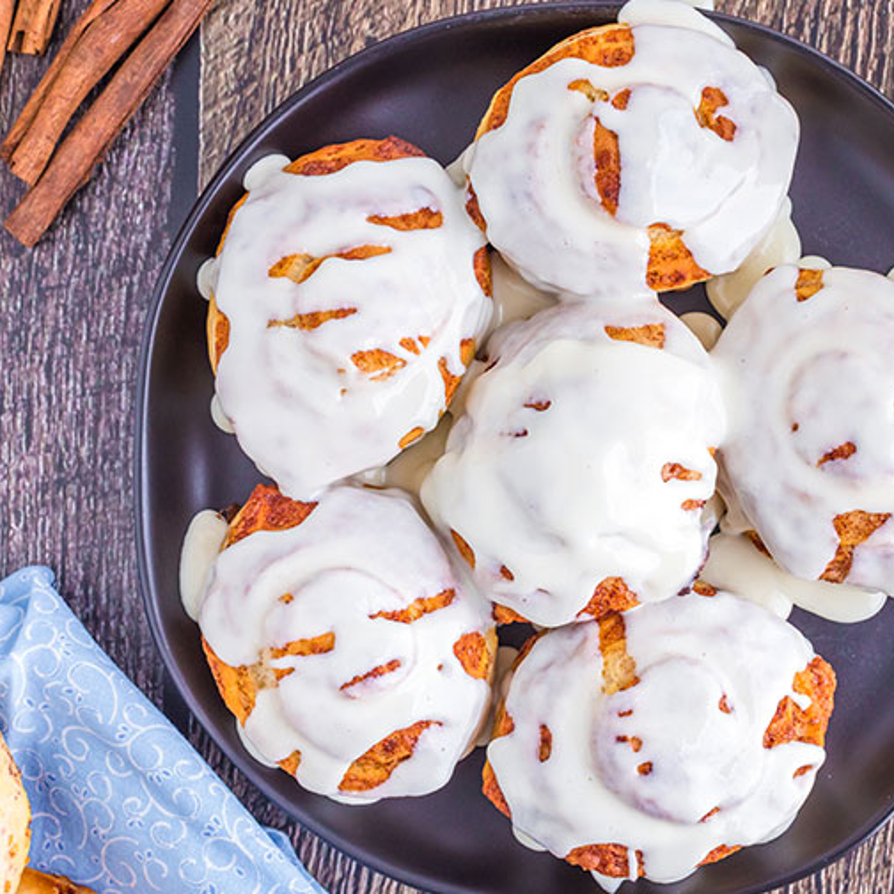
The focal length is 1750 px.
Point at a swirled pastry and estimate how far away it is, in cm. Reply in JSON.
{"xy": [345, 307], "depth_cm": 42.0}
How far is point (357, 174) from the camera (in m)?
0.433
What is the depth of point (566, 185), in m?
0.426
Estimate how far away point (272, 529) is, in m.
0.442
